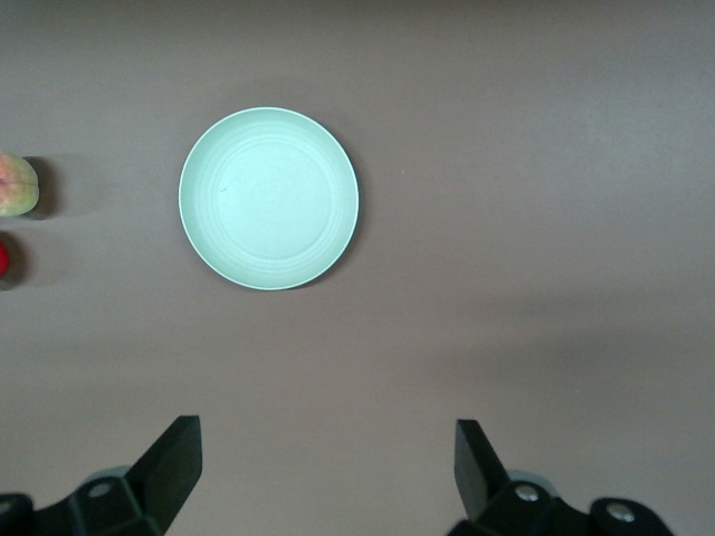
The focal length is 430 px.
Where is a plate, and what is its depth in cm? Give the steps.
Location: (269, 201)
Endpoints: (268, 107), (268, 289)
Apparent size = 289 - 107 = 182 px
Real size: about 22.8 cm
Distance = focal length * real size / apparent size = 430 * 22.8 / 182 = 53.9 cm
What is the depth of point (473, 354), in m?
0.586
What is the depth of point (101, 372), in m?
0.599
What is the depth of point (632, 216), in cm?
56.0
